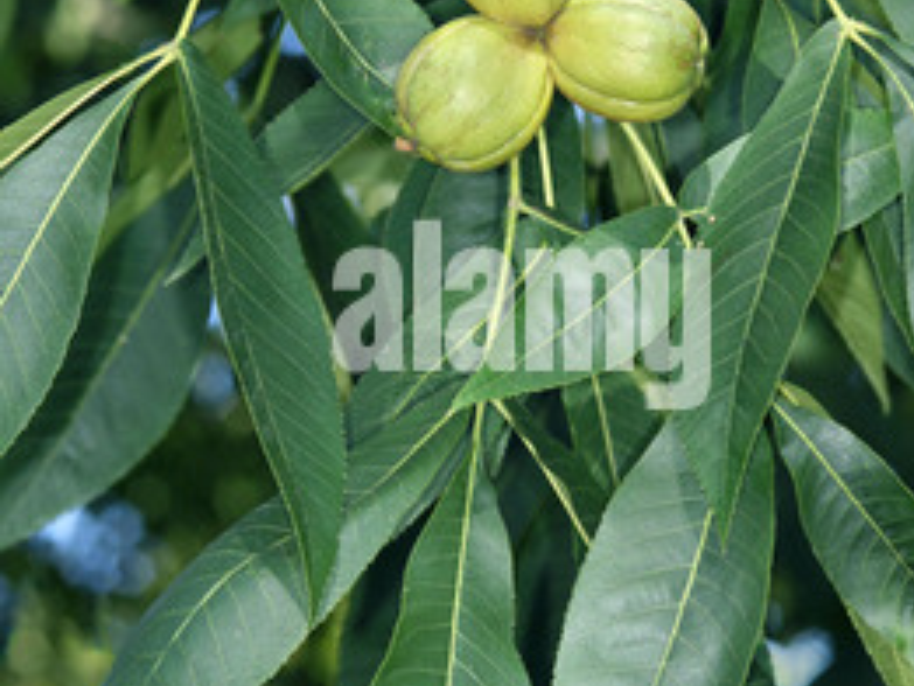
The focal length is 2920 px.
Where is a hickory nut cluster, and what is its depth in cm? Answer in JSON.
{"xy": [541, 33], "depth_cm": 73.4}
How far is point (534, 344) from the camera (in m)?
0.680
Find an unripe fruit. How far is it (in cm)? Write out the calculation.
Position in the image: (628, 50)
Opposite edges: (548, 40), (702, 61)
Size in pixels = √((702 − 548)² + (61 − 40)²) = 155 px
True size ≈ 3.8 cm
Distance from the camera = focal length × true size ÷ size in pixels = 2920 × 3.8 ÷ 155 = 71.6 cm
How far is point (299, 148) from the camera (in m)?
0.810
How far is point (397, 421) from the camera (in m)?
0.730
